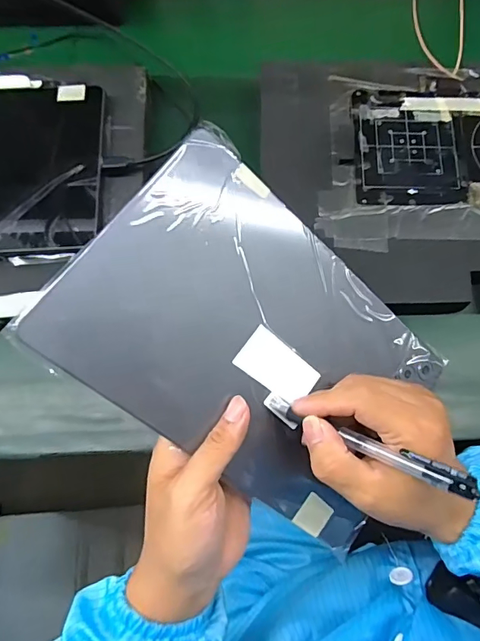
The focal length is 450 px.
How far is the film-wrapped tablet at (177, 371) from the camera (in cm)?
30.8
